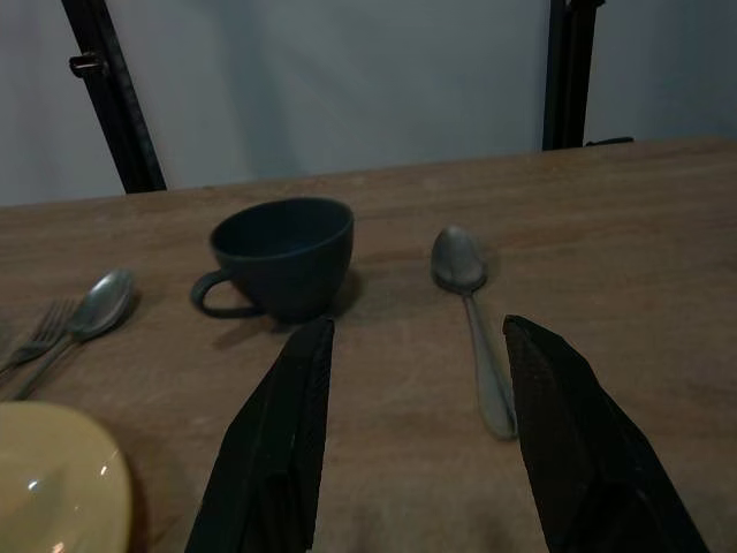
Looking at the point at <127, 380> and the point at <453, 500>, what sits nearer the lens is the point at <453, 500>.
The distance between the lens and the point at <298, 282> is 275mm.
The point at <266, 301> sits 288mm from the camera.
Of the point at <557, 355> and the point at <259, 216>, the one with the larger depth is the point at <259, 216>.
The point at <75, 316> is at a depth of 331mm.
